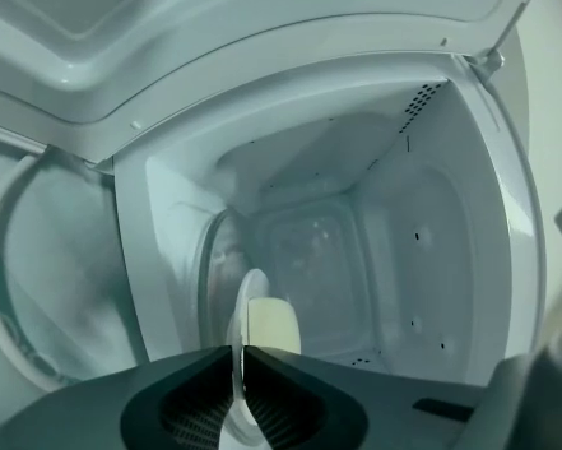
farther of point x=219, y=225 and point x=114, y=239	point x=219, y=225
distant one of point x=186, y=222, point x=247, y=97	point x=186, y=222
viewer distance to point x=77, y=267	7 cm
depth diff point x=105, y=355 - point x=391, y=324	-19 cm
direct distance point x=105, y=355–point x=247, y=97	16 cm
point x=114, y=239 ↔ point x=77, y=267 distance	3 cm
